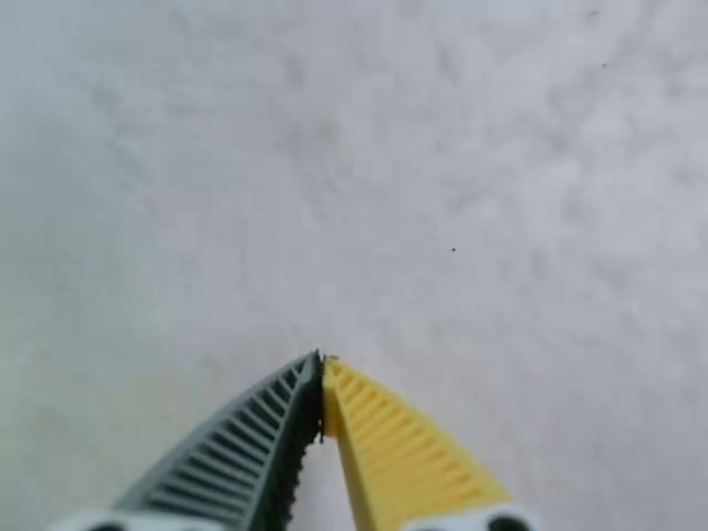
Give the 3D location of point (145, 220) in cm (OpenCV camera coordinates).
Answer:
(-6.1, -1.3, 14.5)

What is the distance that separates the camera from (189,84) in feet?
0.496

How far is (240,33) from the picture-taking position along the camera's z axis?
15.3cm

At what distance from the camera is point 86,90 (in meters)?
0.153

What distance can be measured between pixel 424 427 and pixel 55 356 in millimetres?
105

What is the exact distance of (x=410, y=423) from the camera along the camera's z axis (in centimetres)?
10.0

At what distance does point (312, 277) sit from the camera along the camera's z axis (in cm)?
14.0

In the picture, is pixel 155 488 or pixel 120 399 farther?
pixel 120 399

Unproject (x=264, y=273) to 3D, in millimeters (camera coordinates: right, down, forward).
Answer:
(-26, 2, 141)

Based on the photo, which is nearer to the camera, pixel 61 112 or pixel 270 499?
pixel 270 499

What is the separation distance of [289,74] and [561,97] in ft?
0.260

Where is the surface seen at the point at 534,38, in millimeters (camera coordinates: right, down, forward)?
(52, -66, 146)

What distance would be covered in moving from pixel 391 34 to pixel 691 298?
0.111 meters

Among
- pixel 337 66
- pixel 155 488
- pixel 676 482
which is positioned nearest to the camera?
pixel 155 488

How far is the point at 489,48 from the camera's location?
14.6 centimetres

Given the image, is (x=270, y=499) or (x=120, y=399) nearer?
(x=270, y=499)

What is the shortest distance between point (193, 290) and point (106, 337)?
2.7 cm

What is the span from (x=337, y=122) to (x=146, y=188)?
59mm

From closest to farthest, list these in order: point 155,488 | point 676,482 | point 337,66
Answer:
point 155,488, point 676,482, point 337,66

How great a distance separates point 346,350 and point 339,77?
0.080 metres

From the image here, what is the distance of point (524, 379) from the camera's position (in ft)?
0.433

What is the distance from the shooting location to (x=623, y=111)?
0.141 m

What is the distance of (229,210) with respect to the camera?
0.144 m
